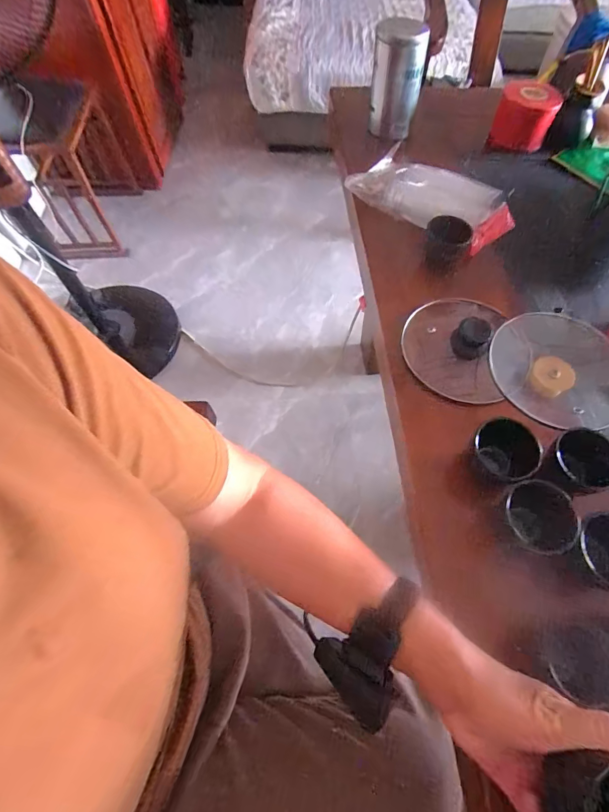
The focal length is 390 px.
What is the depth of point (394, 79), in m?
0.663
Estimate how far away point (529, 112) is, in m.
0.719
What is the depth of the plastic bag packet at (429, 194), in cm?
61.3
